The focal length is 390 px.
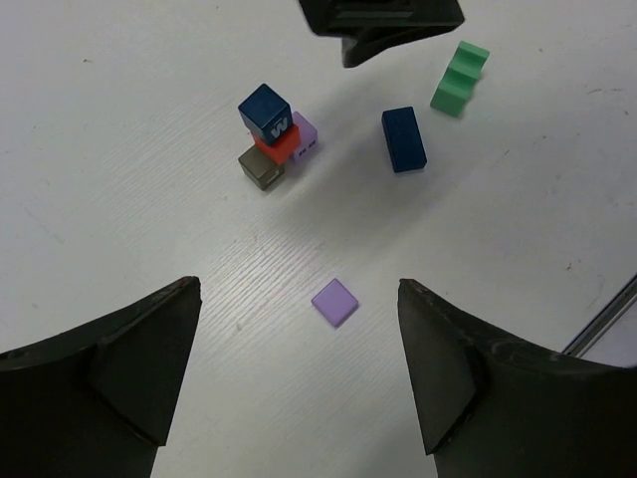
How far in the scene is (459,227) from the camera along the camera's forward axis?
0.360 meters

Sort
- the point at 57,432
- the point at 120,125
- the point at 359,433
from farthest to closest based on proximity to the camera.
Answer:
1. the point at 120,125
2. the point at 359,433
3. the point at 57,432

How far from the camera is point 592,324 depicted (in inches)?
13.30

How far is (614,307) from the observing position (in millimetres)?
340

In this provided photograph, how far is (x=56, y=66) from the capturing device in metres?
0.413

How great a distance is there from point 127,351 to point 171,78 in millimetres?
384

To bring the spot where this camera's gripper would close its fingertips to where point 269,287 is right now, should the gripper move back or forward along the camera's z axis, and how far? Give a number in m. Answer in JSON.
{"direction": "forward", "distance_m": 0.204}

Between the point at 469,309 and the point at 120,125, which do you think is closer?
the point at 469,309

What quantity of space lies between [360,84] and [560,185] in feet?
0.712

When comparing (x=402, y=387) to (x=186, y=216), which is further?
(x=186, y=216)

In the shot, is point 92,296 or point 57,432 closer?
point 57,432

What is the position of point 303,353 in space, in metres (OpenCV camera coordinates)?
(-0.007, 0.096, 0.340)

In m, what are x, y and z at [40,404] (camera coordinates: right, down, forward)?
(-0.045, 0.027, 0.064)

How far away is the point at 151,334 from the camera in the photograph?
106 millimetres

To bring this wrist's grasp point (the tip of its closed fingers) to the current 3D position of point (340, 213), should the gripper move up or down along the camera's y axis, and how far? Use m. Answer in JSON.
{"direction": "up", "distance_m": 0.044}

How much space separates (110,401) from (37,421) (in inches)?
0.91

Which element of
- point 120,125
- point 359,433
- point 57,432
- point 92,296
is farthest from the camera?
point 120,125

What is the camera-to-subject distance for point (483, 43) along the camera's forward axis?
1.324 ft

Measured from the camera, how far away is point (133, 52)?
41.4cm

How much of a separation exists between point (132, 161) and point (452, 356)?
378mm

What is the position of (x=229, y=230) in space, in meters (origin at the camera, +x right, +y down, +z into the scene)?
(-0.076, -0.012, 0.367)

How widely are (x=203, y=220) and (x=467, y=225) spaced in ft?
0.808

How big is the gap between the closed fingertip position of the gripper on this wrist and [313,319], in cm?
20.3

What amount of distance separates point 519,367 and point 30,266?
425mm

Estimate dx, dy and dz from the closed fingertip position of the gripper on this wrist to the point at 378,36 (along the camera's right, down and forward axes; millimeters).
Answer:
(42, -129, 62)

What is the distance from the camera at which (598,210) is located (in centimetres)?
36.0

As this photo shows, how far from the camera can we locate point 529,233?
35.7 centimetres
